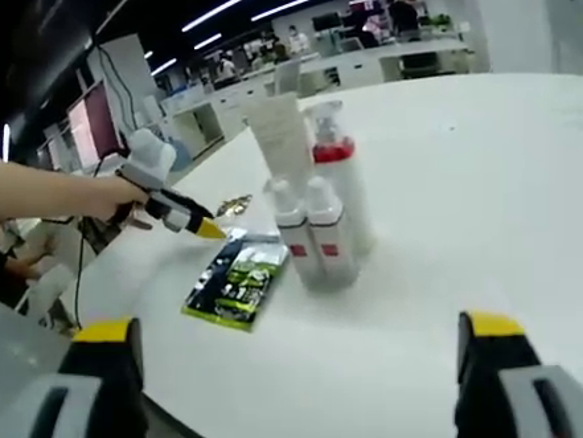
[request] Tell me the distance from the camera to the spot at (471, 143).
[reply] The spot at (471, 143) lies at roughly 408 mm from the camera.
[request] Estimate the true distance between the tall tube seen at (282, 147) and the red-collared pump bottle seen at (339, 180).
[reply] Measured point to point, the tall tube seen at (282, 147) and the red-collared pump bottle seen at (339, 180) are 65 mm apart.
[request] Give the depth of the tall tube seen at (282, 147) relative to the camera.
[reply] From where the picture was taken, the tall tube seen at (282, 147) is about 266 mm away.
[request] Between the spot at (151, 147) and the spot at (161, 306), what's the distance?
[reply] The distance separating the spot at (151, 147) and the spot at (161, 306) is roughly 217 mm.
